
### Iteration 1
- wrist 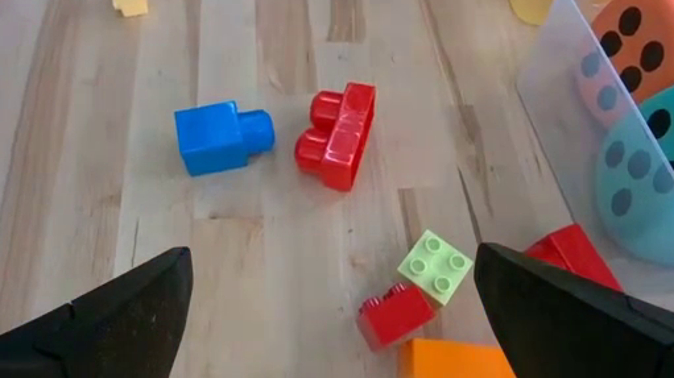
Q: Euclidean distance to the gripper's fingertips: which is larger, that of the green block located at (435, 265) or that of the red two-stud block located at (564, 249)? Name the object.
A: red two-stud block

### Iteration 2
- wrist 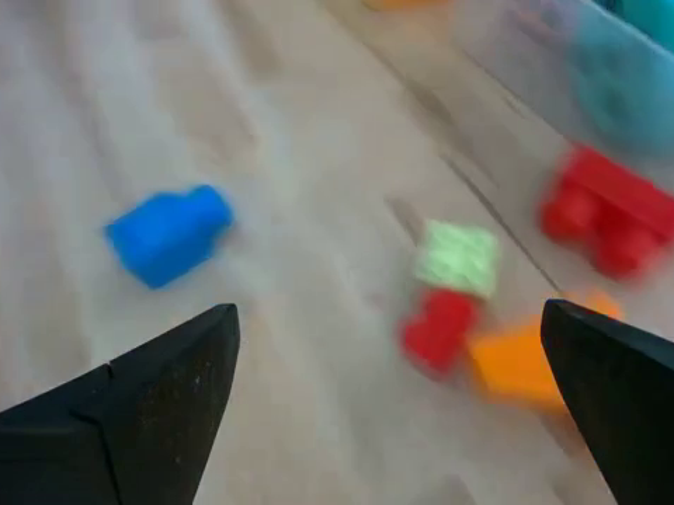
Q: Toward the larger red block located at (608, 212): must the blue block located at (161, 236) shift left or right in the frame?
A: right
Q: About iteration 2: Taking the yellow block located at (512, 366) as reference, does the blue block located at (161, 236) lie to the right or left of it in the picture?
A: left
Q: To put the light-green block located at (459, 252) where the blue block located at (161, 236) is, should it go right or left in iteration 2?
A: left
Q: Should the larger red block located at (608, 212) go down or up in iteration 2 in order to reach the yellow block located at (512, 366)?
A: down
